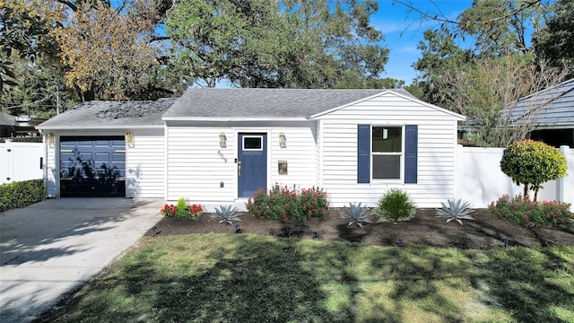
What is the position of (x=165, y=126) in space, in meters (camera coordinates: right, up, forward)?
(-3.33, 0.97, 9.92)

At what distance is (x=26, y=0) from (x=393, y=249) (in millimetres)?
13688

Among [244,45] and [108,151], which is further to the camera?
[244,45]

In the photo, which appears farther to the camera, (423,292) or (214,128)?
(214,128)

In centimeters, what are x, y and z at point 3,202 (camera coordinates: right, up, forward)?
(-742, -107, 945)

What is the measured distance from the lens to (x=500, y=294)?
14.8 ft

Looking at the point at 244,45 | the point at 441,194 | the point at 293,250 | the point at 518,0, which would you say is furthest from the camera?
the point at 244,45

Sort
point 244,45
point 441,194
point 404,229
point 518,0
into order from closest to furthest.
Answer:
point 518,0 → point 404,229 → point 441,194 → point 244,45

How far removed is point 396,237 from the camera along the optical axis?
273 inches

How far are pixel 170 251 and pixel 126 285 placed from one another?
142cm

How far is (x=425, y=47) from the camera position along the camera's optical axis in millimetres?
27578

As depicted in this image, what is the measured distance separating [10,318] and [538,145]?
32.3 ft

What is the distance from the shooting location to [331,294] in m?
4.45

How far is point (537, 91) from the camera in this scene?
12992 mm

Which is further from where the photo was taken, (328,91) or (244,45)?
(244,45)

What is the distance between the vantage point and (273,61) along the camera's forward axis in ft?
53.7

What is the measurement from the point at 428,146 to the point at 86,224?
8.43 metres

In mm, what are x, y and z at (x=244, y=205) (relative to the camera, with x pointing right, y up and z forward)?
(-1146, -1170, 9727)

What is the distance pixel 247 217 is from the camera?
8.41m

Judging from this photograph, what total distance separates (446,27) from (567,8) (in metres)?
17.4

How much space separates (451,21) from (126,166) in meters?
10.5

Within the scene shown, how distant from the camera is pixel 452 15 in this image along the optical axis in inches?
154

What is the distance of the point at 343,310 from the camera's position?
406cm
